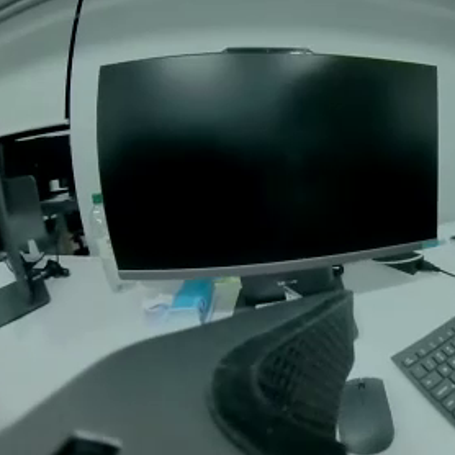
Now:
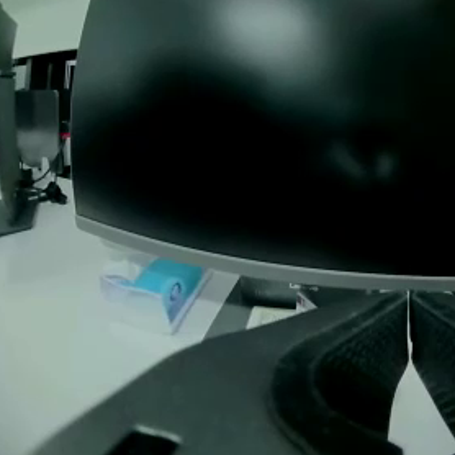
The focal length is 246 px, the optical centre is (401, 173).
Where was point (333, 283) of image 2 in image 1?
[303, 268]
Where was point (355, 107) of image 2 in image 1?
[295, 166]
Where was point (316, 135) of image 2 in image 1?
[277, 185]
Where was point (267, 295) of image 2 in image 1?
[263, 294]
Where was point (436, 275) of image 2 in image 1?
[363, 249]
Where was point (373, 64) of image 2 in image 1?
[299, 141]
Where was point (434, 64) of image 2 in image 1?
[332, 133]
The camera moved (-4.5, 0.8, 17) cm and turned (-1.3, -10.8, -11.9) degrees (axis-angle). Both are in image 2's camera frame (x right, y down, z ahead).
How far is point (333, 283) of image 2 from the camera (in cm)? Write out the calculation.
Same point in image 1: (303, 268)
Lens distortion: too large to triangulate
Depth by eye ~ 20.5 cm
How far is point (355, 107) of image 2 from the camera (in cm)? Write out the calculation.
Same point in image 1: (295, 166)
Lens distortion: too large to triangulate
Depth by eye ~ 18.1 cm
